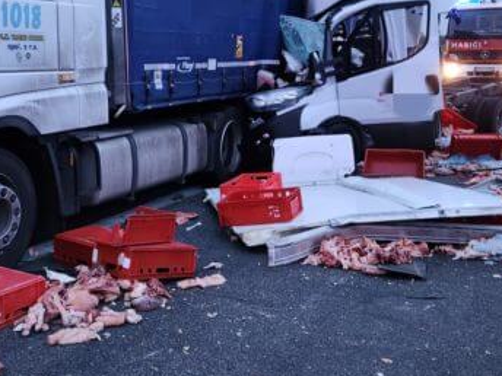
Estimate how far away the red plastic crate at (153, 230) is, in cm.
460.5
